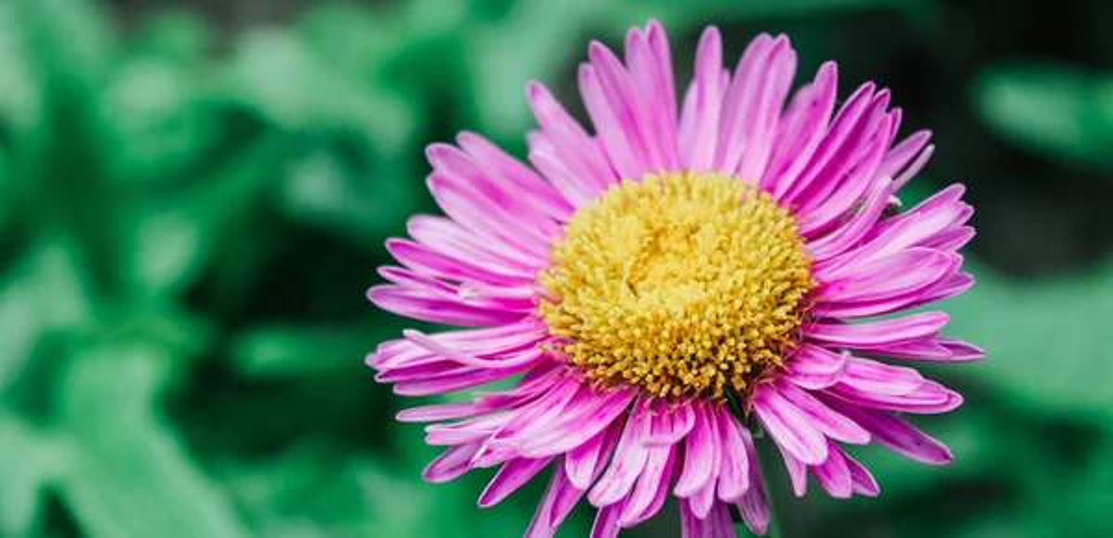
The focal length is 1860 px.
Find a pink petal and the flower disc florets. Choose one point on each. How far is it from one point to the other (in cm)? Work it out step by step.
Pink petal: pixel (705, 102), depth ≈ 13.7 cm
Flower disc florets: pixel (678, 284), depth ≈ 13.2 cm
Offset across the image ≈ 1.4 cm
Depth offset = 13.7 - 13.2 = 0.5 cm
Total distance = sqrt(offset across the image^2 + depth offset^2) = sqrt(1.4^2 + 0.5^2) = 1.5 cm
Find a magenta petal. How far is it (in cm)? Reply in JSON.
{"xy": [438, 308], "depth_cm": 13.2}
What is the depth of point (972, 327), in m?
0.200
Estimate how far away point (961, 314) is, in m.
0.202
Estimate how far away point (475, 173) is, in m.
0.137
